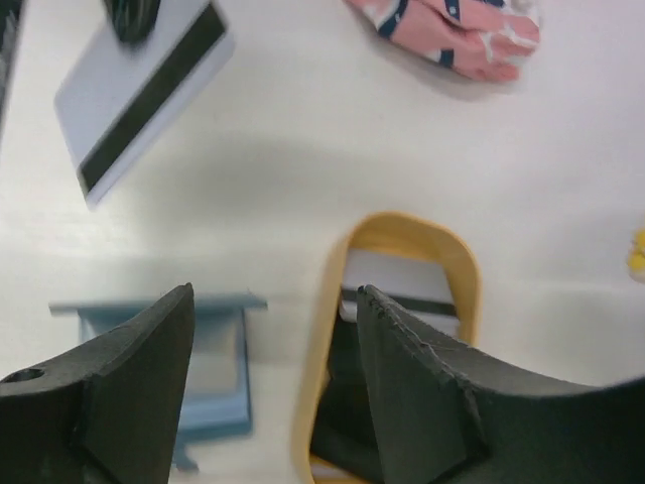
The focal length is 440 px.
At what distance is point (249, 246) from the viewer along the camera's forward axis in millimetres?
304

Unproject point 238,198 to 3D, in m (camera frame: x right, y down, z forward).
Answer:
(-0.061, -0.032, 0.310)

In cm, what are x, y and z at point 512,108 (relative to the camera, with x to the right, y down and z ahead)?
(17.8, -12.6, 43.0)

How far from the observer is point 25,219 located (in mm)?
257

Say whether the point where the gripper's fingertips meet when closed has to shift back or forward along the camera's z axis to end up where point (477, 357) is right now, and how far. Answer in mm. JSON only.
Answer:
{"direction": "back", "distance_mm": 59}

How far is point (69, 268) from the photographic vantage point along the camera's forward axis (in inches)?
10.18

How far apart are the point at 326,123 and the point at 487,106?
16.6 centimetres

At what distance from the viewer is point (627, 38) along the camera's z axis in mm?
518

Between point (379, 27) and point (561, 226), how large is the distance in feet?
0.78

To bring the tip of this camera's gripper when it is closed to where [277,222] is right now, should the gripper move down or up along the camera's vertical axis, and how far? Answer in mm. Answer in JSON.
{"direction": "up", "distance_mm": 32}

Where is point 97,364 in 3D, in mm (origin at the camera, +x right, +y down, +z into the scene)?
(-42, 23, 77)

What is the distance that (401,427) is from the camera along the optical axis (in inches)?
3.91

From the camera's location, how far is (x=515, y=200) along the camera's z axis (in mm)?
401

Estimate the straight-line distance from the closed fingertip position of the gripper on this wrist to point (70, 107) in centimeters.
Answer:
10.1

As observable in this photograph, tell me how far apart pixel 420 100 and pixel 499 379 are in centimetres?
35.7

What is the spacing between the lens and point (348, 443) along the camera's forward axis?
0.28 meters

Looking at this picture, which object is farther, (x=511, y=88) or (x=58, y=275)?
(x=511, y=88)

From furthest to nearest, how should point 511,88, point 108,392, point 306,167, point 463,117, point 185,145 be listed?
1. point 511,88
2. point 463,117
3. point 306,167
4. point 185,145
5. point 108,392

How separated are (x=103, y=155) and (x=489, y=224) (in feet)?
1.05

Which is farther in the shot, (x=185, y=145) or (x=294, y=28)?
(x=294, y=28)

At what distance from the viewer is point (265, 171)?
323 mm

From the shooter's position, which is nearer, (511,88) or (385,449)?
(385,449)

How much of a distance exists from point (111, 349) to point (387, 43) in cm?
38.4

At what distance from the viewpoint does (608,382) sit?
383 millimetres

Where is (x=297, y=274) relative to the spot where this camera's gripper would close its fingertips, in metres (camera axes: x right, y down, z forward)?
(-0.002, 0.006, 0.163)

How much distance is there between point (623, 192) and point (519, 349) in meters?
0.21

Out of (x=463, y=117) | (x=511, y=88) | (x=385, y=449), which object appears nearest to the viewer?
(x=385, y=449)
